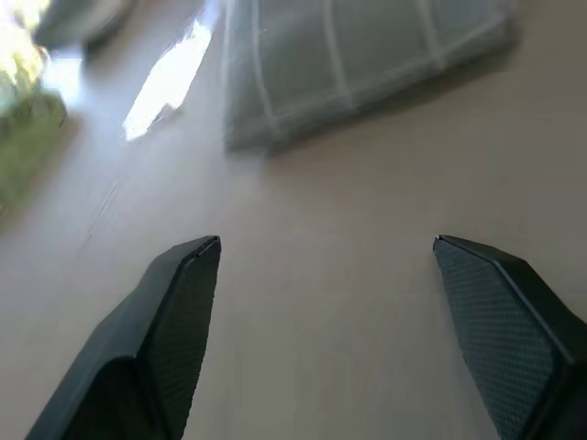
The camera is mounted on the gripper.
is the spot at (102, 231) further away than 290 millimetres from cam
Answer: Nope
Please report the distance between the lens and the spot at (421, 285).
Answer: Somewhere near 98 millimetres.
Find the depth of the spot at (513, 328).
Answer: It's roughly 67 millimetres from the lens.
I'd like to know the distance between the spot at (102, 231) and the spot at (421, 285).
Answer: Just about 170 millimetres.
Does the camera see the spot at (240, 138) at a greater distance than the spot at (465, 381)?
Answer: Yep
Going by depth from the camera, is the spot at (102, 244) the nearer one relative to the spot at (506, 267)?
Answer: Nope
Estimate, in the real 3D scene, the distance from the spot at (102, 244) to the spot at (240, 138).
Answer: Roughly 96 millimetres in a straight line.
